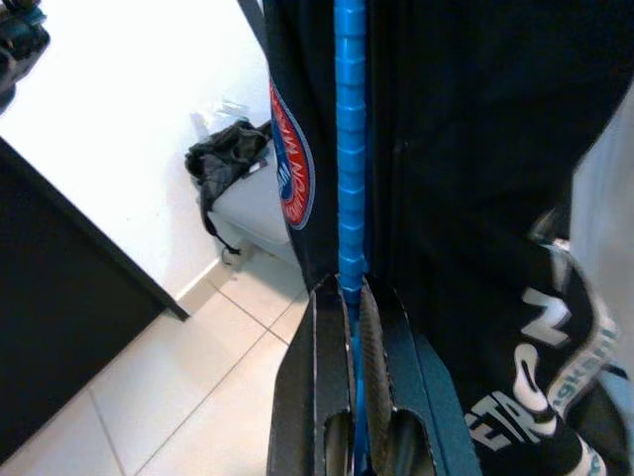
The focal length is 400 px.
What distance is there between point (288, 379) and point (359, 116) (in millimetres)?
52

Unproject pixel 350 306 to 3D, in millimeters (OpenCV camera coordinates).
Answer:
(8, 18, 95)

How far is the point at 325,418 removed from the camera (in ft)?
0.210

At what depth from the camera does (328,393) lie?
0.067m

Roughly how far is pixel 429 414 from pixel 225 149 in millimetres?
1104

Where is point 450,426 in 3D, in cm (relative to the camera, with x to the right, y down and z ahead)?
(2.1, 3.2, 6.4)

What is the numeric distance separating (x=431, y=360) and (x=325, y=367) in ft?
0.067

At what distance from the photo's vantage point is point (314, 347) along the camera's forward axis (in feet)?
0.248

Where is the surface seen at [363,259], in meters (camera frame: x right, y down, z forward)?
(0.010, 0.006, 0.093)

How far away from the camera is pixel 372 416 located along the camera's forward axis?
0.071m

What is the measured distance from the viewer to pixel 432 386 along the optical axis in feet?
0.230

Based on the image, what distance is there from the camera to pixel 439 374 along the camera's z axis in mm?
73

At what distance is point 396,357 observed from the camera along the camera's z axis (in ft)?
0.241

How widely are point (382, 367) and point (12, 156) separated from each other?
116.5 centimetres

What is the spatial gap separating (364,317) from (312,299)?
0.012 m

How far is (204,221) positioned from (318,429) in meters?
1.118

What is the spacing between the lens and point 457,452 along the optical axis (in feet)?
0.205

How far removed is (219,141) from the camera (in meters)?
1.101
